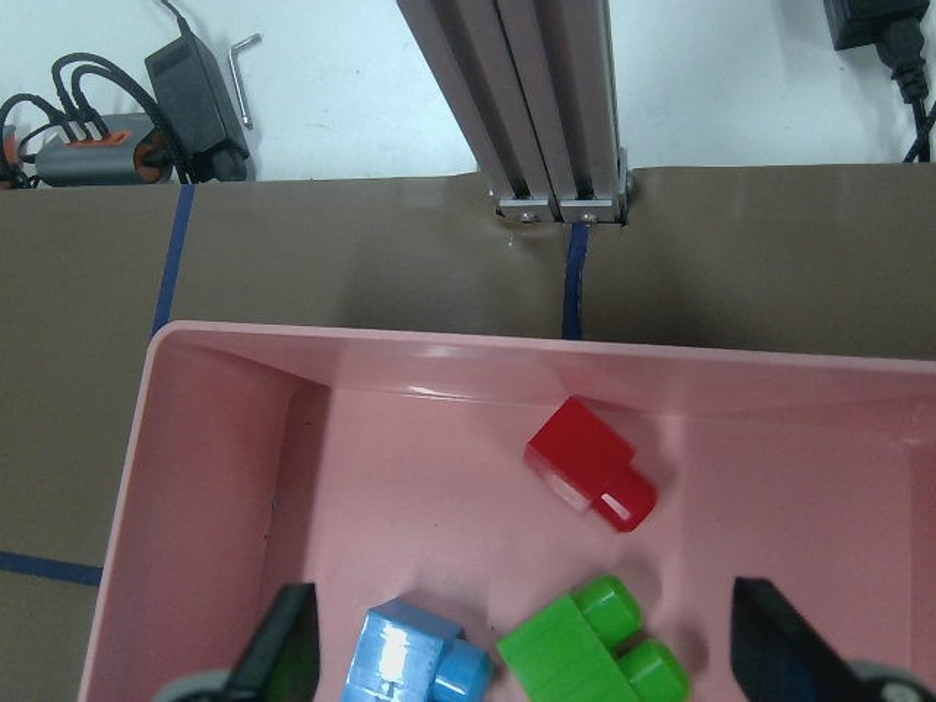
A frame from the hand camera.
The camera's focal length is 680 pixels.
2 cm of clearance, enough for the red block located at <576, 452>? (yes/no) No
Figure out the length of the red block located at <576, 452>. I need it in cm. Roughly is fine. 6 cm
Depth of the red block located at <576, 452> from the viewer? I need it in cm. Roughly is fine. 30 cm
